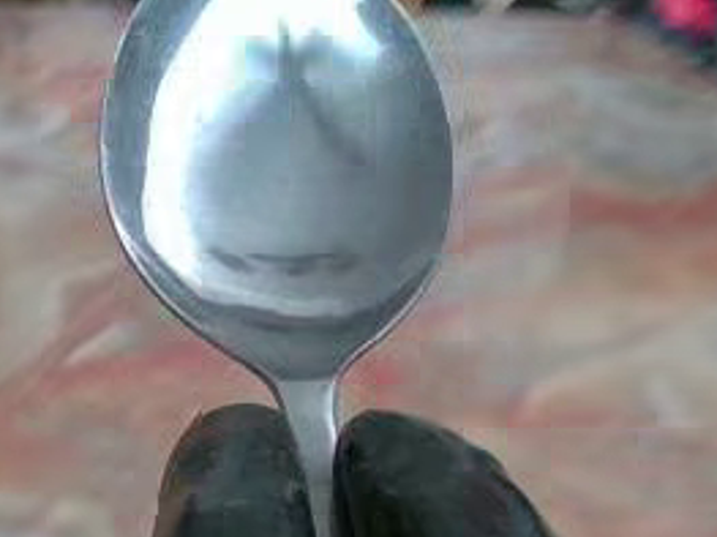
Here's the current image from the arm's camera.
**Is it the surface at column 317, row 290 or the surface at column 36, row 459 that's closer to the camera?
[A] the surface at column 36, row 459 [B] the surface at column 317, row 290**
B

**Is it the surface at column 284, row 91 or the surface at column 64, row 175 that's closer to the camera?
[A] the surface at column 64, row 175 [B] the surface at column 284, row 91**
B

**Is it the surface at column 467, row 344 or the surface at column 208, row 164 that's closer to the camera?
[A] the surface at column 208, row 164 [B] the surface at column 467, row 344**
A

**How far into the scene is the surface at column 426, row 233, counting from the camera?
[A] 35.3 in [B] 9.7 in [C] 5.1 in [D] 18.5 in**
C

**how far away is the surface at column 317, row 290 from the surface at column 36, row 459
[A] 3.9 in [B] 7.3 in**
B

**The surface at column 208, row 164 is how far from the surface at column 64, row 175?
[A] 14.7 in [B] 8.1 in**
A

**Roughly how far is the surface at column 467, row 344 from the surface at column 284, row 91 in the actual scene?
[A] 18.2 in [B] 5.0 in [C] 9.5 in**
C

